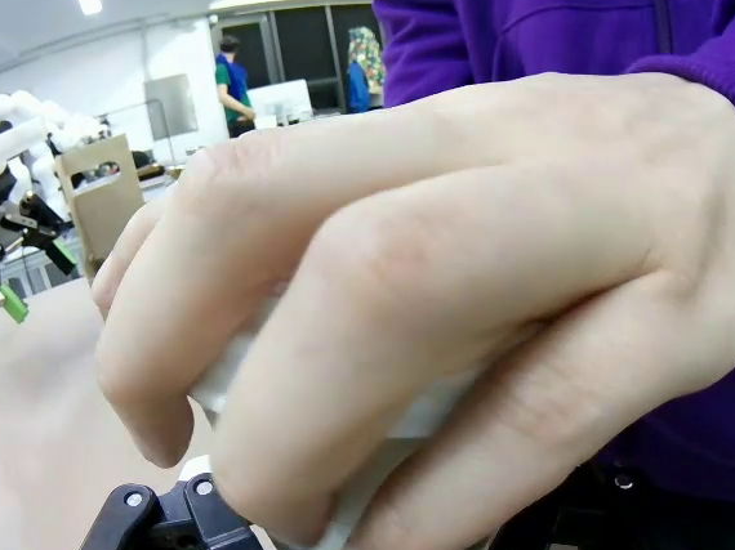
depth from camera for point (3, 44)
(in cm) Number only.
366.7
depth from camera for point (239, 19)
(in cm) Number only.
565.0
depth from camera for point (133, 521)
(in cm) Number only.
8.2
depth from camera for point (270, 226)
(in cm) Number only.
6.6
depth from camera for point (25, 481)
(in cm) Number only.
27.7
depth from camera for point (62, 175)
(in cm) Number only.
42.7
